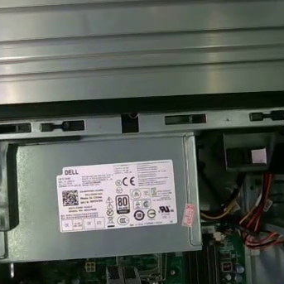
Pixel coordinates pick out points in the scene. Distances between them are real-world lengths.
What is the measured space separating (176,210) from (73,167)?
0.074m

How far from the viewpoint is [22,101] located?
1.196ft

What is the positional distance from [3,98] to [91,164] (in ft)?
0.673

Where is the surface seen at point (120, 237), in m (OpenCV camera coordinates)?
(-0.014, 0.063, 0.212)

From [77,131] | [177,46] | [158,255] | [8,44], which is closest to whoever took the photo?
[77,131]

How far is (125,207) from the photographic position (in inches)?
8.43

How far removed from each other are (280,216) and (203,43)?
0.214m

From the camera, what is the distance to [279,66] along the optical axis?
416 millimetres

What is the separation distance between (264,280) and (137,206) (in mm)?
249

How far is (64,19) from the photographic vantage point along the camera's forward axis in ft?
1.249

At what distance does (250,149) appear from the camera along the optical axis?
0.770ft

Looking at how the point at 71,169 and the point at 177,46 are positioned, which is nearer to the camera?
the point at 71,169

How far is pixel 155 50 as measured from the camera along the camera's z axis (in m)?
0.394

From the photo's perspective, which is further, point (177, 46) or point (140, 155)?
point (177, 46)

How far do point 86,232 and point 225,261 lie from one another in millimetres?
211

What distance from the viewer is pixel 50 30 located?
0.377 metres

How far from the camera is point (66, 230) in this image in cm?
20.7

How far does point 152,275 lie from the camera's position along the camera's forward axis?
347 mm

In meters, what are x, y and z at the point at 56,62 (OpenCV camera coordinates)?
(-0.099, -0.092, 0.375)

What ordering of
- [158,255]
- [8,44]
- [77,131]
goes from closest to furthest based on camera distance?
[77,131], [158,255], [8,44]

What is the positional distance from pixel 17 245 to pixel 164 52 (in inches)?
11.02

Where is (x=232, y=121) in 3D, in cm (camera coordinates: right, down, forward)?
(5.8, -1.3, 22.1)

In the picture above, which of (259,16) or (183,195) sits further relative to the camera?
(259,16)
